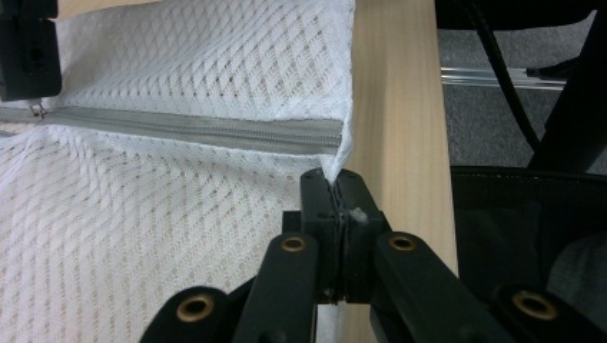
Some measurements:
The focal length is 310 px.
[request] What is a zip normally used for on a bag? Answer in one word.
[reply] Closing
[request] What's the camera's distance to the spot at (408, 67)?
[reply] It's roughly 7.4 in from the lens.
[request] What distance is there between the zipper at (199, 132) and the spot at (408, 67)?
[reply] Around 5.1 in.
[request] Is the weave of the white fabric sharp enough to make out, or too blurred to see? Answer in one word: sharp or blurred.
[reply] Sharp
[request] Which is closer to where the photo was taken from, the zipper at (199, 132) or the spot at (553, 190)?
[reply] The zipper at (199, 132) is closest.
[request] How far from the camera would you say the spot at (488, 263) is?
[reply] Approximately 7.0 in.
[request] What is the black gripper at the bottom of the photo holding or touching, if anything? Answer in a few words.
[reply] Corner of the white mesh fabric
